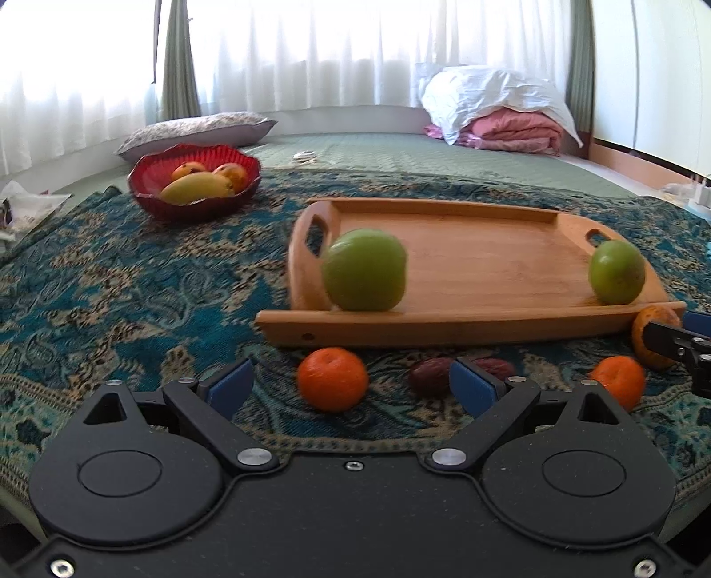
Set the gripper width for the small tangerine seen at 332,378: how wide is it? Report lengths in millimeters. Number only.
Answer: 36
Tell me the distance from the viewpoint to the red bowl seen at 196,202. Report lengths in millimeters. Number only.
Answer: 393
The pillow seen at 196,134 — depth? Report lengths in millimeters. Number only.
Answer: 1113
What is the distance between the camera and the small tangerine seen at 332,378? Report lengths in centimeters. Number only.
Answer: 15.6
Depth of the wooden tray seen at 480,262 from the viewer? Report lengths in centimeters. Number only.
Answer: 30.0
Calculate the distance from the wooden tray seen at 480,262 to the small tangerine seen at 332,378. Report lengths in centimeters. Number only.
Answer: 20.4
